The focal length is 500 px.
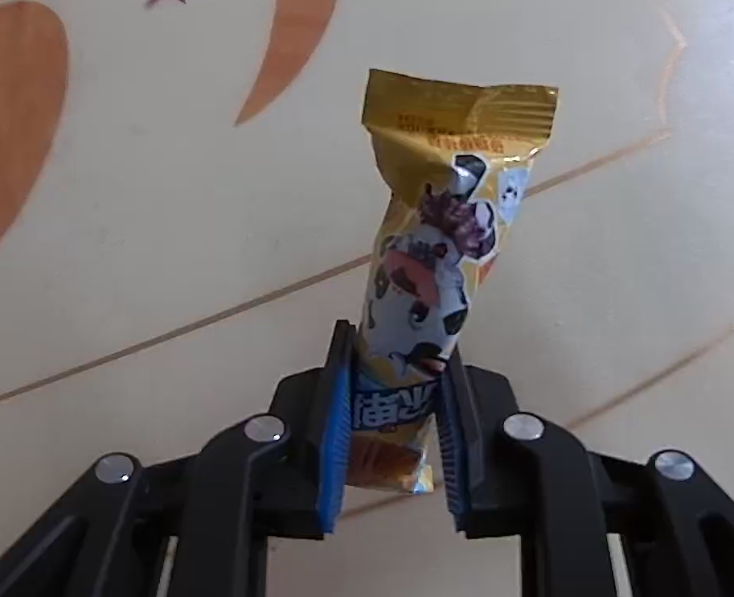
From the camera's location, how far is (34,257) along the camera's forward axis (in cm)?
22.1

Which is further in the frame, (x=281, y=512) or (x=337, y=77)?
(x=337, y=77)

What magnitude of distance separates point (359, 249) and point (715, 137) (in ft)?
0.604

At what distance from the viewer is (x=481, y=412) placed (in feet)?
0.285

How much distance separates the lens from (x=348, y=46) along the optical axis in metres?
0.209

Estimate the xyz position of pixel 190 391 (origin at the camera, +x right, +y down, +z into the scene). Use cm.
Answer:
(-7.8, 4.3, 20.9)

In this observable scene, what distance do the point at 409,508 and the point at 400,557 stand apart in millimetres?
26

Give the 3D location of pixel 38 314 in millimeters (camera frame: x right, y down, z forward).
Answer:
(-172, 16, 219)

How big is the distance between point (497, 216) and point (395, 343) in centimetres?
3.2

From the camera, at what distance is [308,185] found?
20.8cm

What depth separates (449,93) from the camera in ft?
0.286

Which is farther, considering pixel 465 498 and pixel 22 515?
pixel 22 515

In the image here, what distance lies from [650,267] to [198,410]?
0.209 meters

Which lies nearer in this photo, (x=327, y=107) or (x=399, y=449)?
(x=399, y=449)

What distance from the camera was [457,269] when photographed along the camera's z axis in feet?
0.301

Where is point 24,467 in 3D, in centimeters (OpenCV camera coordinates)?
(-19.0, 10.3, 21.8)

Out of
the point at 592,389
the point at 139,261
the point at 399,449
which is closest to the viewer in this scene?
the point at 399,449

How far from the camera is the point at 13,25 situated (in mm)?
233

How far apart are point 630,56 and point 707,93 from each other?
0.154ft

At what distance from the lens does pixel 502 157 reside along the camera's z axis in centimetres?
8.8

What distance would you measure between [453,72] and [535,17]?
0.176 feet

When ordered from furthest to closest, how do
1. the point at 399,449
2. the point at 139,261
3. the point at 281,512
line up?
1. the point at 139,261
2. the point at 399,449
3. the point at 281,512

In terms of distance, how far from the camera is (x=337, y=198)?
20.7cm
